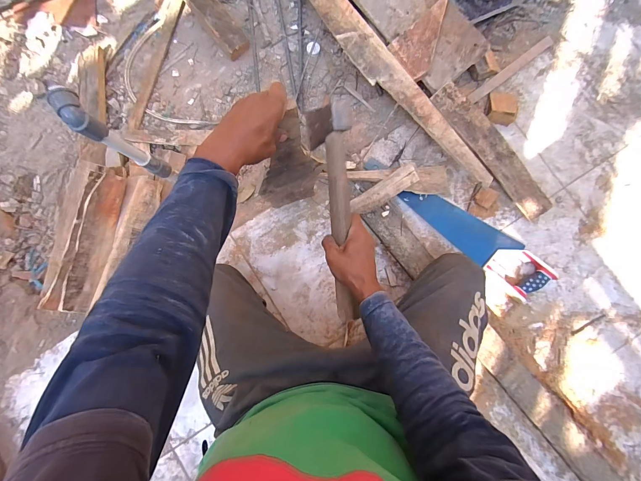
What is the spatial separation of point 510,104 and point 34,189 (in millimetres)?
1399

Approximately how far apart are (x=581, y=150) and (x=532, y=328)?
0.496m

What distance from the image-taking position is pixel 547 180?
795 mm

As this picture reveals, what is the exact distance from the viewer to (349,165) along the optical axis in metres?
0.761

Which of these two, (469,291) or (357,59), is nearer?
(469,291)

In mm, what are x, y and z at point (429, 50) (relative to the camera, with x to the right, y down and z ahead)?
(271, -471, 745)

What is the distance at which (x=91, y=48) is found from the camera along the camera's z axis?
936mm

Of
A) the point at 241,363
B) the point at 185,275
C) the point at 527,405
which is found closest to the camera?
the point at 185,275

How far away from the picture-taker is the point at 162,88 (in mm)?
925

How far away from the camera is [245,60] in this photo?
920 millimetres

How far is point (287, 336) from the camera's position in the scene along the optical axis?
58.4 centimetres

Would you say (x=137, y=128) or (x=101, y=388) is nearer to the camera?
(x=101, y=388)

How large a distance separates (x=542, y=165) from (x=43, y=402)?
1036mm

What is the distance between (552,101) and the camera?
830mm

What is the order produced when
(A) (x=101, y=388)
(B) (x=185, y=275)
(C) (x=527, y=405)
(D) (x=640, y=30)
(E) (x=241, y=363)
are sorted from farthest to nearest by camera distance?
1. (D) (x=640, y=30)
2. (C) (x=527, y=405)
3. (E) (x=241, y=363)
4. (B) (x=185, y=275)
5. (A) (x=101, y=388)

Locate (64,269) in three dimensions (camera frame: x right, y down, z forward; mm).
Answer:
(-609, 70, 716)

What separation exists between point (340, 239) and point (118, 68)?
97.9 centimetres

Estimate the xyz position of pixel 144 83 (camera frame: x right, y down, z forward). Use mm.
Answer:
(-543, -485, 929)

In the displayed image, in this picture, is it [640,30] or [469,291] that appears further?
[640,30]

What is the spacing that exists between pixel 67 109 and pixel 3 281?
2.567 ft

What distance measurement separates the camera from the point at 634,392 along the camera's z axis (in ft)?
2.447

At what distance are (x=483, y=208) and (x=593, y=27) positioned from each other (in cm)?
63.6

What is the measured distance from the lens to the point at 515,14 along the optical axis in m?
0.864
